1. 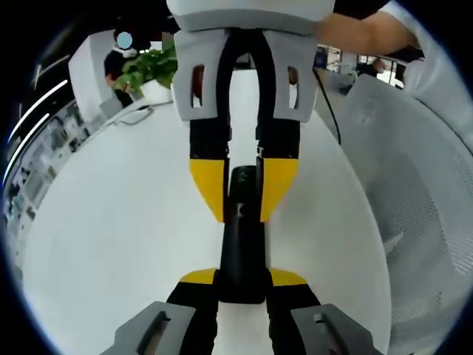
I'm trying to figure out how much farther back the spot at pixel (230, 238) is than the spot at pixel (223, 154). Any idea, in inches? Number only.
2.0
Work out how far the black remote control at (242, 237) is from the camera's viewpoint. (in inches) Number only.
5.2
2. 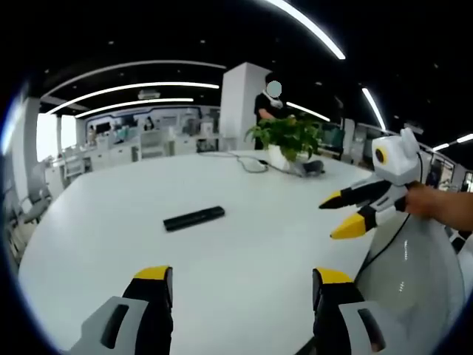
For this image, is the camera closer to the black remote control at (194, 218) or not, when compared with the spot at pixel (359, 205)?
nope
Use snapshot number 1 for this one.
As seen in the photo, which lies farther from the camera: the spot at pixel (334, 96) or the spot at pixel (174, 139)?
spot at pixel (334, 96)
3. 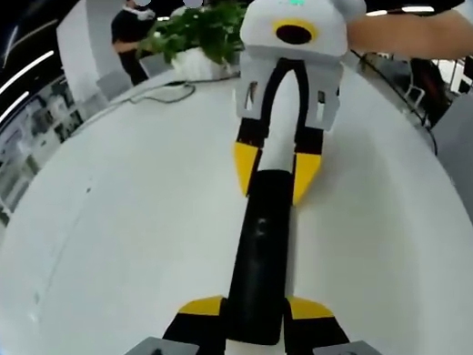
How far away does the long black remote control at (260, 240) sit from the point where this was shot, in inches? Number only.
5.0
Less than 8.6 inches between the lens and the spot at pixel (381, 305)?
yep
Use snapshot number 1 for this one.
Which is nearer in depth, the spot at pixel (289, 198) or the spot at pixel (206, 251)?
spot at pixel (206, 251)
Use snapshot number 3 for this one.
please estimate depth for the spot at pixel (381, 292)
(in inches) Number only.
4.0
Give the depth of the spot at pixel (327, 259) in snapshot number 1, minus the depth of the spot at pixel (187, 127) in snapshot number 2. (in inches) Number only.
-124.4
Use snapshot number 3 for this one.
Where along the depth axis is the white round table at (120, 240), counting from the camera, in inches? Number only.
7.1
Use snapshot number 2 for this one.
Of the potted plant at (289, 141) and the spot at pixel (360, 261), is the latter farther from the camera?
nope
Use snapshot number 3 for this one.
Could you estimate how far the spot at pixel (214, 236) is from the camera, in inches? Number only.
6.7
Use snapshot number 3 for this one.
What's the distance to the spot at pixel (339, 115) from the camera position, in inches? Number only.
12.2
